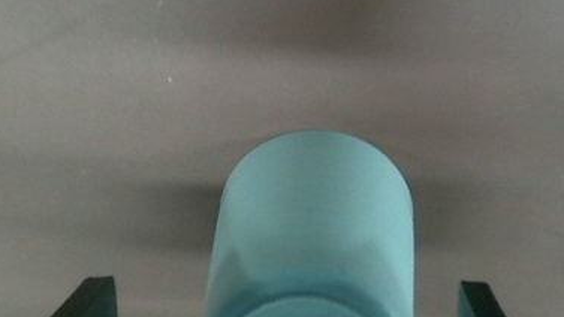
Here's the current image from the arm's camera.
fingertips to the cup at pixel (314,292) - 23 mm
